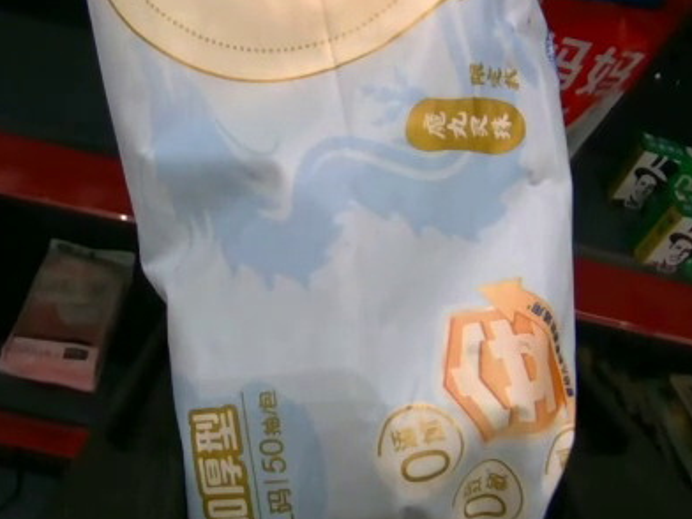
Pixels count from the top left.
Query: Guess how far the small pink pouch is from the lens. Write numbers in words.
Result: seventy-three centimetres
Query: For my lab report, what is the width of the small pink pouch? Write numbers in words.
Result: eleven centimetres
